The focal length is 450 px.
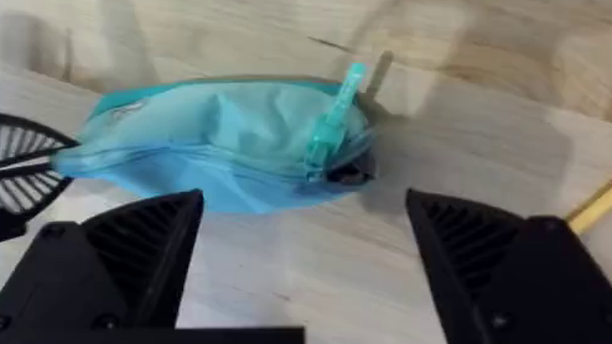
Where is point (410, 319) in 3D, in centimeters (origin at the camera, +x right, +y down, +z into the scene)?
(8.3, 11.7, 36.3)

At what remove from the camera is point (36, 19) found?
37.2 cm

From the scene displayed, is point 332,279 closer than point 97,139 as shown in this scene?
No

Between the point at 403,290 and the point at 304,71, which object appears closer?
the point at 304,71

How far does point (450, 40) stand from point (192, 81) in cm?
19.2

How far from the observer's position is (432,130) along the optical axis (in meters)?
0.317

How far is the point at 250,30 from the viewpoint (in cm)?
33.0

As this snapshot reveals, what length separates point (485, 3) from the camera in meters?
0.288

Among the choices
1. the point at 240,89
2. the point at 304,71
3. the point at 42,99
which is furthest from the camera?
the point at 42,99

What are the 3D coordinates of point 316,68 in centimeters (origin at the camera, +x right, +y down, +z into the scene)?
(0.7, -7.5, 32.5)

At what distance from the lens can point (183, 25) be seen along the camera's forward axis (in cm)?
34.2

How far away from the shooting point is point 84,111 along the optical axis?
38.5cm

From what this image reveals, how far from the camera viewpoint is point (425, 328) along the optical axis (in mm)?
362

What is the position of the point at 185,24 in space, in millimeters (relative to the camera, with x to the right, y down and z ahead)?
(-92, -113, 341)

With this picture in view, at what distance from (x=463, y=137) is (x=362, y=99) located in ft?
0.245

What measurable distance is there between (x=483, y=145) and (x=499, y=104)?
0.029 meters

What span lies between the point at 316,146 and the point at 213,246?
0.180 meters

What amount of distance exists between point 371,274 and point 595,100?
0.196 m

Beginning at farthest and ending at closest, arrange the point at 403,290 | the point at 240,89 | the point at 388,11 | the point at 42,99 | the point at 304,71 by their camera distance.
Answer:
the point at 42,99, the point at 403,290, the point at 304,71, the point at 388,11, the point at 240,89

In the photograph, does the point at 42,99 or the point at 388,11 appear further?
the point at 42,99

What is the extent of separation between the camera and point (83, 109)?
0.384 m

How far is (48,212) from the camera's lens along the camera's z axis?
0.426 m

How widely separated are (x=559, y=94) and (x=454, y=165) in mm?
79
